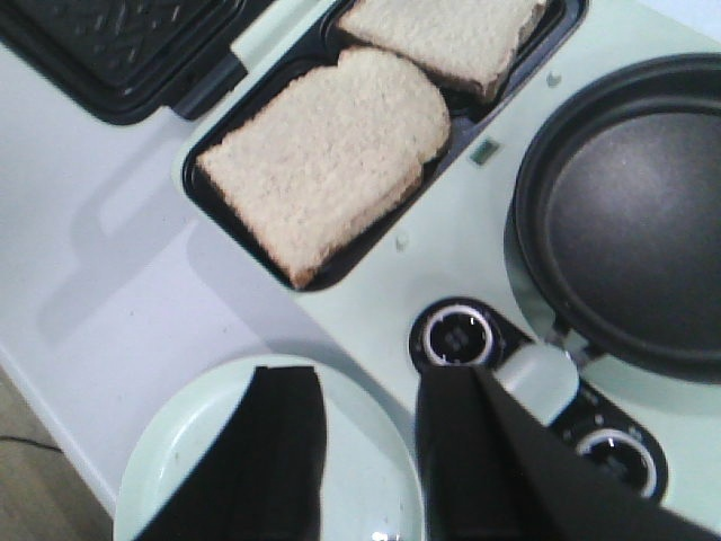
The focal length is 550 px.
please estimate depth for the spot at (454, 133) The spot at (454, 133) sits about 320 mm away.
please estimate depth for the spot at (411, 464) The spot at (411, 464) sits about 304 mm away.
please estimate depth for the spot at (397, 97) The spot at (397, 97) sits about 325 mm away.
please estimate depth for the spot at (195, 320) The spot at (195, 320) sits about 385 mm away.
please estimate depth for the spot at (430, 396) The spot at (430, 396) sits about 98 mm away.
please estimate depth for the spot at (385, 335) The spot at (385, 335) sits about 293 mm away.
